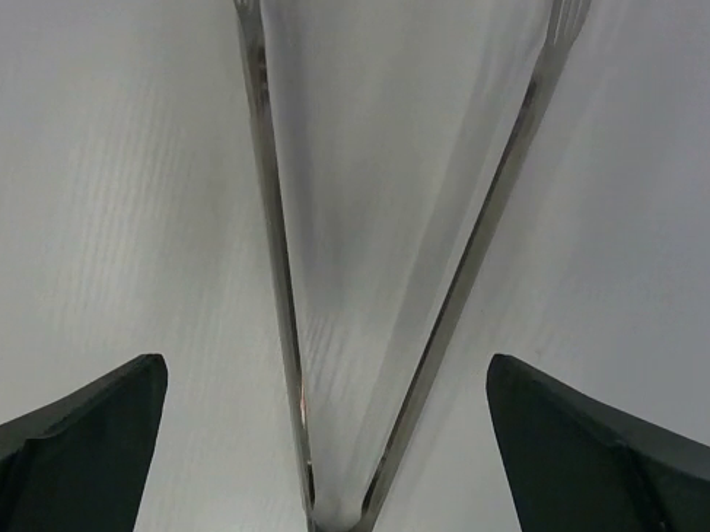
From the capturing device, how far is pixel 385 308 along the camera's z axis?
8.90 inches

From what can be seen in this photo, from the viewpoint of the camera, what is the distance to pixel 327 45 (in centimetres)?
20.3

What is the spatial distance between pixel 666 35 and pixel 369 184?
0.114 metres

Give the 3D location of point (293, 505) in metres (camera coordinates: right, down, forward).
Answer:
(-0.027, 0.106, 0.247)

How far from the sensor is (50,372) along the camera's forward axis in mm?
232

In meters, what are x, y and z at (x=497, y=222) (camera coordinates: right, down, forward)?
(0.054, -0.016, 0.218)

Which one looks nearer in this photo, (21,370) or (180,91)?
(180,91)

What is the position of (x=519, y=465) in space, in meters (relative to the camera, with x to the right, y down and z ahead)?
(0.037, 0.045, 0.127)

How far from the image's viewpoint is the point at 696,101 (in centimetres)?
20.9

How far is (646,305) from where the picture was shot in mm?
227

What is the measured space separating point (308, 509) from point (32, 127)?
0.631 ft

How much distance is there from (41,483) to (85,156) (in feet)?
0.513

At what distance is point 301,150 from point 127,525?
0.453ft

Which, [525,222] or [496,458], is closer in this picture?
[525,222]

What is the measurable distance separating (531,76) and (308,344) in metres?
0.130

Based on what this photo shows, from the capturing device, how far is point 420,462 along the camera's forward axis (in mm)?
243

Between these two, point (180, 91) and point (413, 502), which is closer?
point (180, 91)

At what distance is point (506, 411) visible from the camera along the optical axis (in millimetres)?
138

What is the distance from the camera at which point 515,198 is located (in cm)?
21.6

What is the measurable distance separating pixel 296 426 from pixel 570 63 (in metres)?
0.174

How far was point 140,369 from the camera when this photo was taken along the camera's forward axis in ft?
0.437
